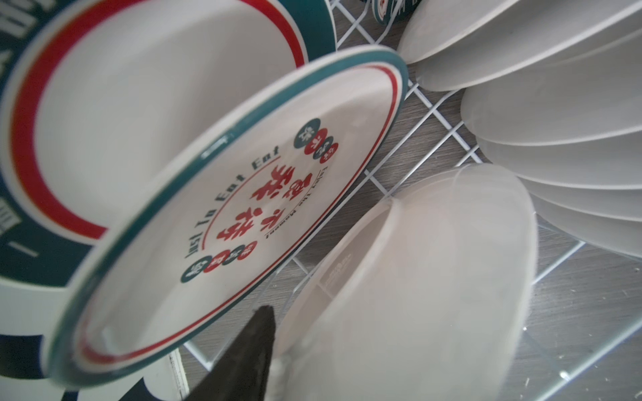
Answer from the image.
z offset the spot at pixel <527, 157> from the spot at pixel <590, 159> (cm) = 2.7
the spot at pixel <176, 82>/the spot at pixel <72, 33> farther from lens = spot at pixel <176, 82>
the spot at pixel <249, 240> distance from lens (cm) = 14.4
